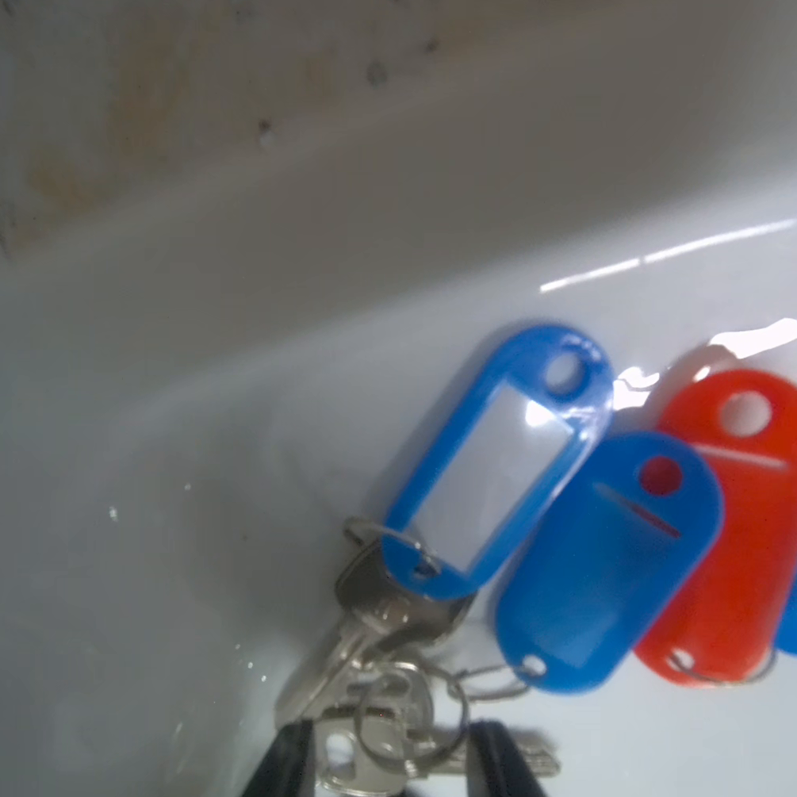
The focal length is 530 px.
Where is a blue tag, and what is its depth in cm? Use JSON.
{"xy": [626, 535], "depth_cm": 8.2}
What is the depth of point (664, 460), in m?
0.080
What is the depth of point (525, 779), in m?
0.076
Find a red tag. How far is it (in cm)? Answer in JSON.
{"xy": [706, 645], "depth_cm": 8.7}
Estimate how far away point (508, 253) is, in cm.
7.6
